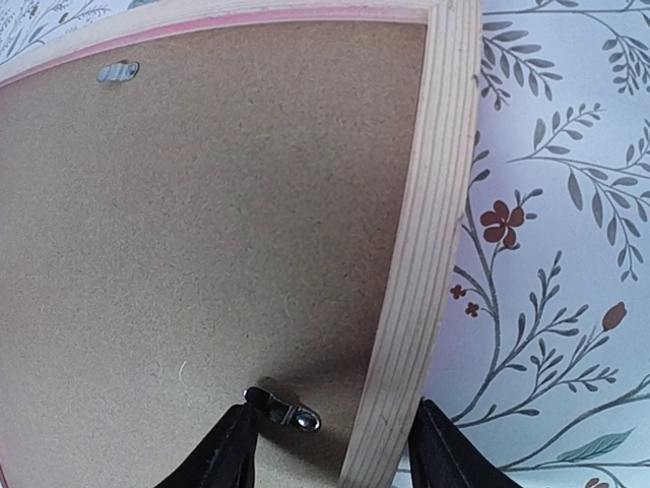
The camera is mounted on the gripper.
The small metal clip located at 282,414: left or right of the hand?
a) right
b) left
b

